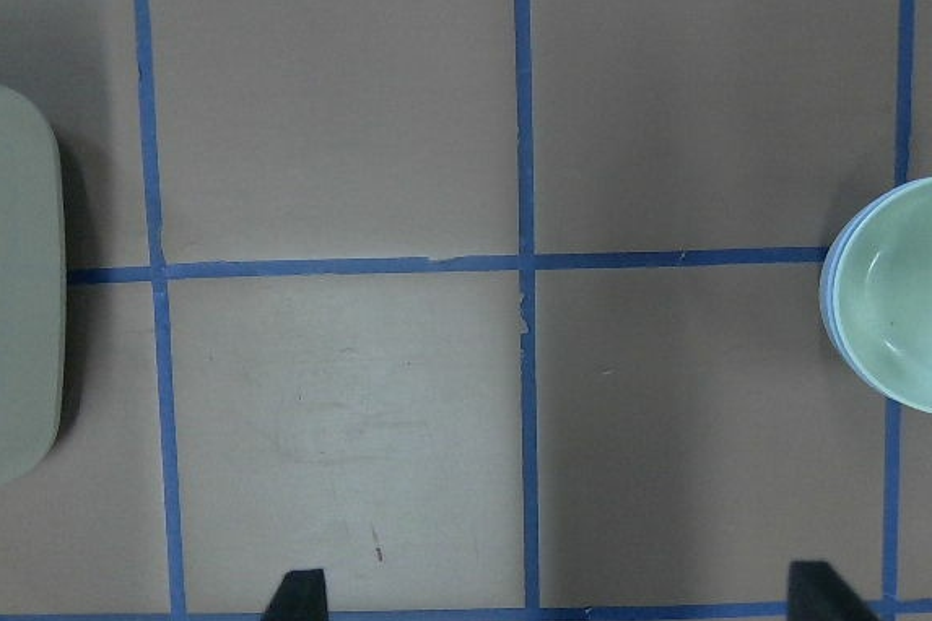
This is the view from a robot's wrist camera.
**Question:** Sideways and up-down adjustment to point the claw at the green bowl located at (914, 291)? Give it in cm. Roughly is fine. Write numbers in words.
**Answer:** twenty-six centimetres right / four centimetres up

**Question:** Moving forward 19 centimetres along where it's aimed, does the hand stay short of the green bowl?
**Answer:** yep

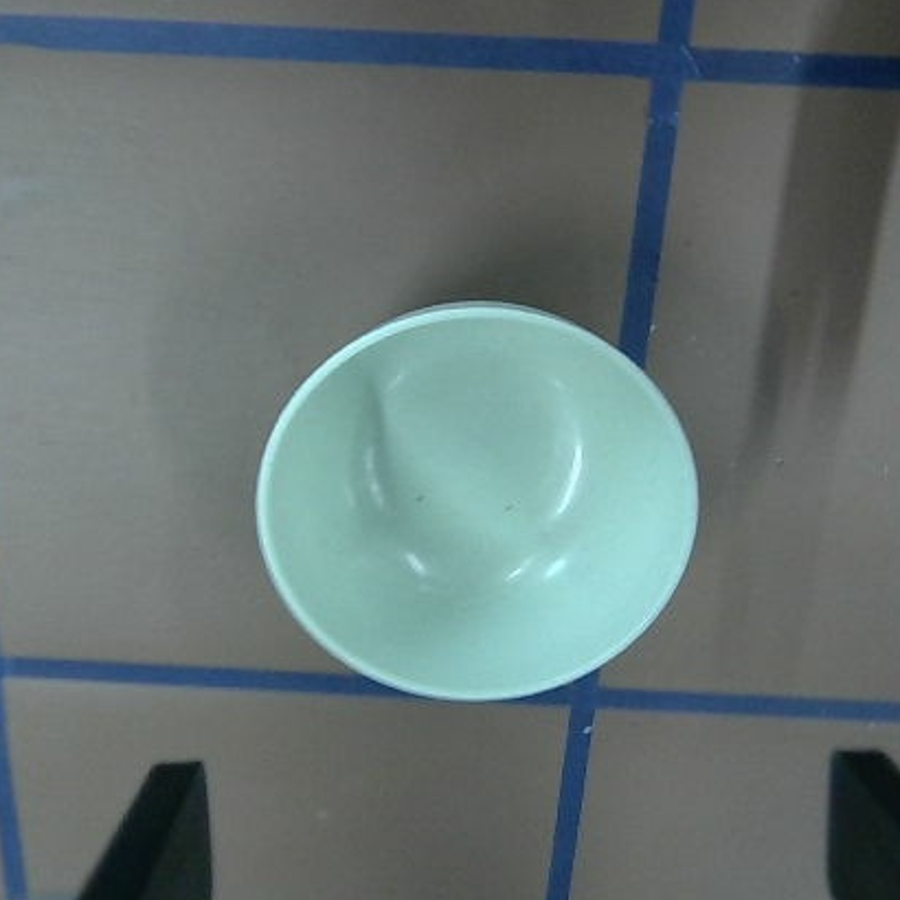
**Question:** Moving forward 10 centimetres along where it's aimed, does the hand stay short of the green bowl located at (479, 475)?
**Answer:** yep

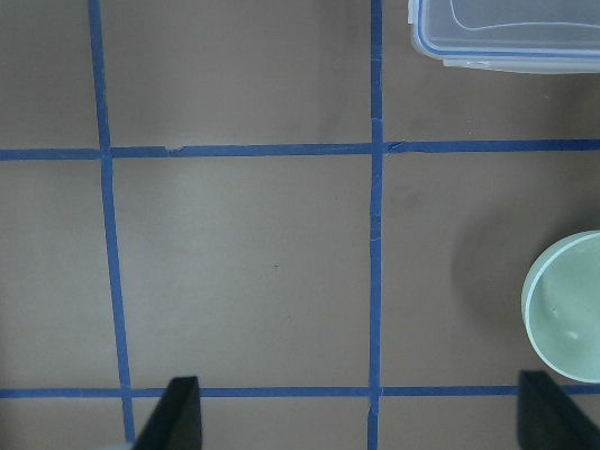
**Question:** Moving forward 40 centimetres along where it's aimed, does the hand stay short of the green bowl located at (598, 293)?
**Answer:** nope

